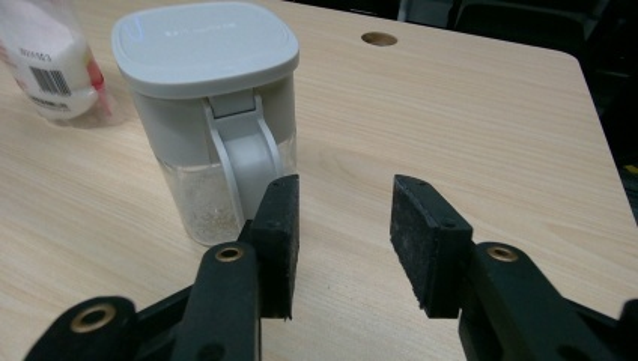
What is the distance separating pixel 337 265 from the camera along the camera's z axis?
19.3 centimetres

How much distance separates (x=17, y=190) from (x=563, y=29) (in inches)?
54.43

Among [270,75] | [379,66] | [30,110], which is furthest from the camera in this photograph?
[379,66]

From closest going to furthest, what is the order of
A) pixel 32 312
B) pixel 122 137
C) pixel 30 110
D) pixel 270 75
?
pixel 270 75
pixel 32 312
pixel 122 137
pixel 30 110

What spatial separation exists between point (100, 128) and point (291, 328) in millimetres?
240

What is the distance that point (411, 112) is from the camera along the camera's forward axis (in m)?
0.316

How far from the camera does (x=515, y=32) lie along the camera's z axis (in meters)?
1.018

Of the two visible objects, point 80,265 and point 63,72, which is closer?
point 80,265

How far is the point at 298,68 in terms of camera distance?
0.371 m

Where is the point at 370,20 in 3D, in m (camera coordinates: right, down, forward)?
(0.080, -0.243, 0.496)

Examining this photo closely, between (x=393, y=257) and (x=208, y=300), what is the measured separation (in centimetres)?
15.8

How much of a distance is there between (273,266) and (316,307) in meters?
0.113

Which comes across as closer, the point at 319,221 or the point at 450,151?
the point at 319,221

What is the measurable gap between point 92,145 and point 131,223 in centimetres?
10.0

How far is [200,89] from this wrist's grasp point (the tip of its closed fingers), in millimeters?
67

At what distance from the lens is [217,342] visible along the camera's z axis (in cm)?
4.8

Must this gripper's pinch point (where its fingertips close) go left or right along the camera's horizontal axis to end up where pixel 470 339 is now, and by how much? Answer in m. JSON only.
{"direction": "right", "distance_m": 0.023}

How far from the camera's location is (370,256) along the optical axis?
0.199 m

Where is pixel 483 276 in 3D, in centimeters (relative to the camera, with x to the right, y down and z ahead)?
(3.2, 1.9, 6.3)

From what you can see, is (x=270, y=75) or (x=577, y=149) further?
(x=577, y=149)

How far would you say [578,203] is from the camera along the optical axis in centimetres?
23.7

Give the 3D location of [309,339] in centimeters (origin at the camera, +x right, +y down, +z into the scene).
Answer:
(-0.5, 7.9, 16.3)

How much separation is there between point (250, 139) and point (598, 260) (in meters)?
0.223

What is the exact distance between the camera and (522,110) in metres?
0.327

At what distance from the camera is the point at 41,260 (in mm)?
188

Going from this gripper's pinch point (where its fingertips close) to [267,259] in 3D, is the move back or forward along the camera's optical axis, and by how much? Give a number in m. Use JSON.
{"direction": "back", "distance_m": 0.039}

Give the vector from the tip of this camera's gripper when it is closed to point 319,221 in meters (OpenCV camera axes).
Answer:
(-0.008, 0.021, 0.104)
